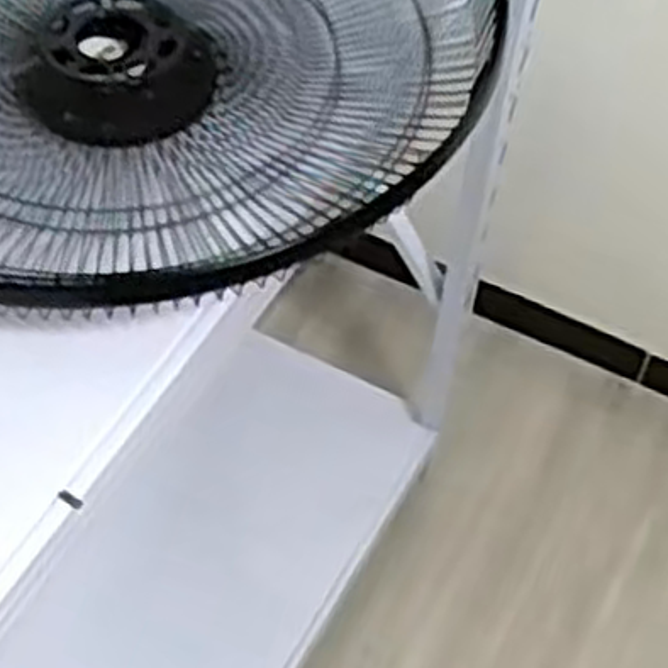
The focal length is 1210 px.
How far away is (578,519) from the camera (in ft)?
5.56

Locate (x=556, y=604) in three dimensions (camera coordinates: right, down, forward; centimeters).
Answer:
(30.2, 36.7, 161.4)

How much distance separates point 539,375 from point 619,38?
49.5cm

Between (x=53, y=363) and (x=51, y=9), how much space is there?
0.24m

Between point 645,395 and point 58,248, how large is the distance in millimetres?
1200

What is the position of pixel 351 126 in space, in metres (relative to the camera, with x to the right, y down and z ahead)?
(0.012, -0.138, 0.836)

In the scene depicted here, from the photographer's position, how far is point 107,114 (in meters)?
0.83

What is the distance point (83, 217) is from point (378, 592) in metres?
0.91

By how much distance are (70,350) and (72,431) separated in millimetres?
89

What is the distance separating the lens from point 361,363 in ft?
6.18

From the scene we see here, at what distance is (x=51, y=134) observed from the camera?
0.83 metres

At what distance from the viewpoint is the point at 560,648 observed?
5.168 feet

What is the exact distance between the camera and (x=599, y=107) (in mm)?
1784

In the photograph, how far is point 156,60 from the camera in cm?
83.0

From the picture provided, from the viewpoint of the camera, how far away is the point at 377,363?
74.01 inches

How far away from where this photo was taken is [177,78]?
833 mm

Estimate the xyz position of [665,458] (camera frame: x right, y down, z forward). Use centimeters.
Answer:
(48.8, 18.5, 178.1)

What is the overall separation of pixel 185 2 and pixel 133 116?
10.5 centimetres
